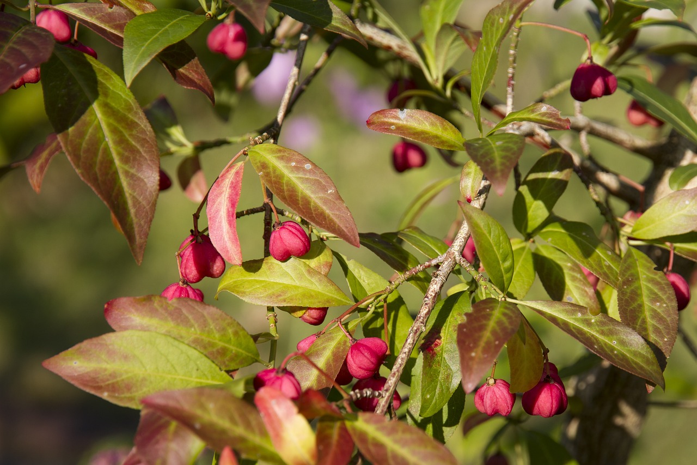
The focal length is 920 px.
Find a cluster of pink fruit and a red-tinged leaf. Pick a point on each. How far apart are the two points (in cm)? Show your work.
Cluster of pink fruit: at (532, 398), depth ~ 28.3 cm
Red-tinged leaf: at (104, 139), depth ~ 25.5 cm
Difference across the image ~ 14.6 cm
Depth difference = 28.3 - 25.5 = 2.8 cm
Total distance = sqrt(difference across the image**2 + depth difference**2) = sqrt(14.6**2 + 2.8**2) = 14.9 cm
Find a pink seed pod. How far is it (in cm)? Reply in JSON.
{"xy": [200, 259], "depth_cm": 29.3}
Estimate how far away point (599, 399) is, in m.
0.42
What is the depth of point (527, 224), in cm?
31.4
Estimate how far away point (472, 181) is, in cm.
28.6
